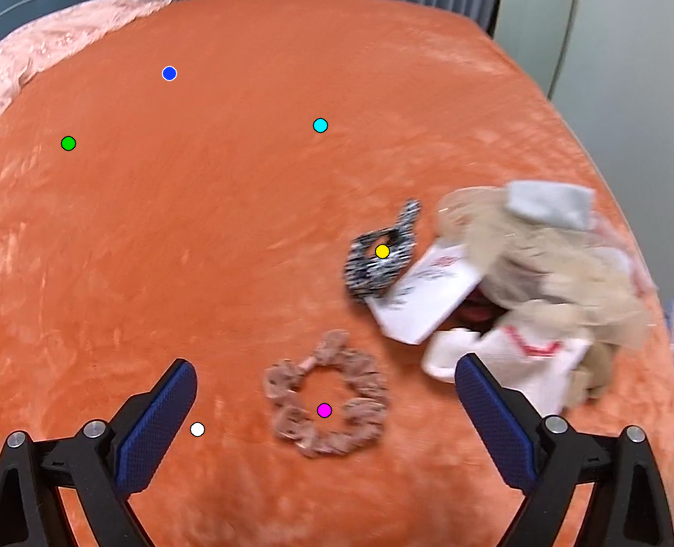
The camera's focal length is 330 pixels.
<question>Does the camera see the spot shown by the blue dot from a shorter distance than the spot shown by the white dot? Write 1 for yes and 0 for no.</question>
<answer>0</answer>
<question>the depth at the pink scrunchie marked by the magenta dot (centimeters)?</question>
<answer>18.2</answer>
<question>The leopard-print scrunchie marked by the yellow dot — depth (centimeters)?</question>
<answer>20.4</answer>
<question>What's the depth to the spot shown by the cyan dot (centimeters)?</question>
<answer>34.8</answer>
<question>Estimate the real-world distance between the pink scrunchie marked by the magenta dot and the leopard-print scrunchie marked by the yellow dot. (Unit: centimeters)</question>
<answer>10.4</answer>
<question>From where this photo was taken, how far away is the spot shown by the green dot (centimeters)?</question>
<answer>32.4</answer>
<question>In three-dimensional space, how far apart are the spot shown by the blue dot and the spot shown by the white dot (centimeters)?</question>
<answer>57.1</answer>
